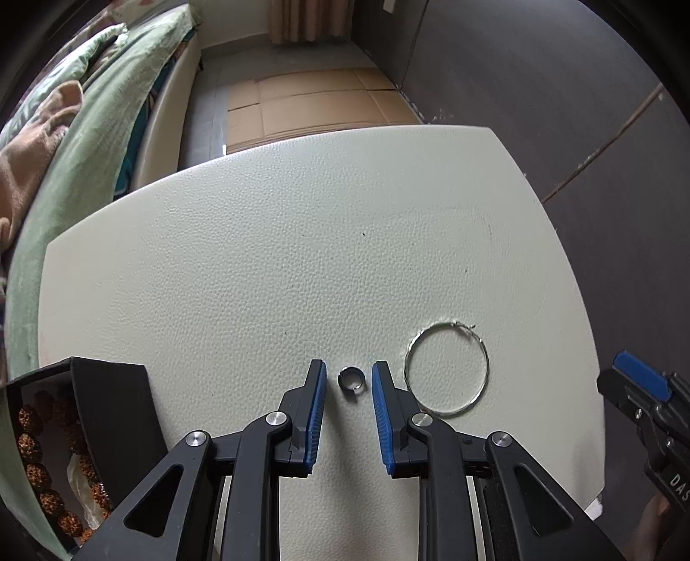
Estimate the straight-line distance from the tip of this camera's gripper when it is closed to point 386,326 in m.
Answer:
0.029

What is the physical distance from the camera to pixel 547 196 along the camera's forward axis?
430 mm

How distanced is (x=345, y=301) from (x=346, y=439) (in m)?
0.070

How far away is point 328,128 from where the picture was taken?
0.733m

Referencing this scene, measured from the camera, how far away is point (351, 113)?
2.499 ft

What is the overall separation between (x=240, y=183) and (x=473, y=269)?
155 mm

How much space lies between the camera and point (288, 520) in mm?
103

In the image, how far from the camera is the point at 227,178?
0.488 feet

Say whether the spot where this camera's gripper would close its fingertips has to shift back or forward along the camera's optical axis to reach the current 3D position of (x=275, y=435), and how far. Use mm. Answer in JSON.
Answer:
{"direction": "back", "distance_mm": 61}

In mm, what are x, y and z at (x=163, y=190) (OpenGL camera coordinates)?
(-129, 77, -143)

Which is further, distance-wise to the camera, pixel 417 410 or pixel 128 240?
pixel 128 240

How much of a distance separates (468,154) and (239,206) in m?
0.173

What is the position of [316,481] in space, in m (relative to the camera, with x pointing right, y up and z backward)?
(-0.015, -0.092, -0.111)

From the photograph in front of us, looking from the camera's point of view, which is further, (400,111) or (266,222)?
(400,111)

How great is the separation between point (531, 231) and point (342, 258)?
0.469 feet

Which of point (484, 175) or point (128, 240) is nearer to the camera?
point (128, 240)

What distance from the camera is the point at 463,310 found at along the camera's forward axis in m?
0.139

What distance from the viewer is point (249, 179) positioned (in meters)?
0.150

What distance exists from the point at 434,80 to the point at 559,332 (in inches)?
35.17

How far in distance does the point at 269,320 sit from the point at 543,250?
19.1 centimetres

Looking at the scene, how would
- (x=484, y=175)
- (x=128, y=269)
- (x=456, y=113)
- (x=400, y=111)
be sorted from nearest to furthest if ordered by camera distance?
(x=128, y=269), (x=484, y=175), (x=456, y=113), (x=400, y=111)

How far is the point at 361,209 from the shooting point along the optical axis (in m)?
0.150

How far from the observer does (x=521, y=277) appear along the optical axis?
5.79 inches

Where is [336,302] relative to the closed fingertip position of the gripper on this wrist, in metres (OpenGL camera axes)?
(-0.005, 0.033, -0.004)

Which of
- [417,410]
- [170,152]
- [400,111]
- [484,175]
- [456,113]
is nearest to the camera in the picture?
[417,410]

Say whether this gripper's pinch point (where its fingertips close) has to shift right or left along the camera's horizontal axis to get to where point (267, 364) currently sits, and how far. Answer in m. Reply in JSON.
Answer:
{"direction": "left", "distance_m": 0.039}

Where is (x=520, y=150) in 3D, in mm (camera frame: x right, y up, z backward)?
(408, 350, -452)
